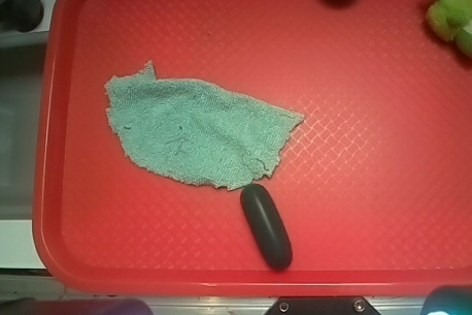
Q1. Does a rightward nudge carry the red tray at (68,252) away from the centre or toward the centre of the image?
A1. toward the centre

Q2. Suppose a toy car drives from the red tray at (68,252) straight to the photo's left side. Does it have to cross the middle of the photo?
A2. no

